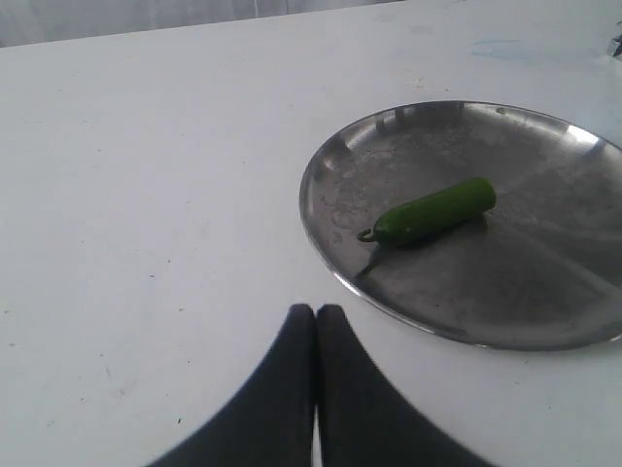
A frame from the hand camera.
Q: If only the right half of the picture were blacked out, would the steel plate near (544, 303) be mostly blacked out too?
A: yes
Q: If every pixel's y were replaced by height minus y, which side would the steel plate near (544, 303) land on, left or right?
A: right
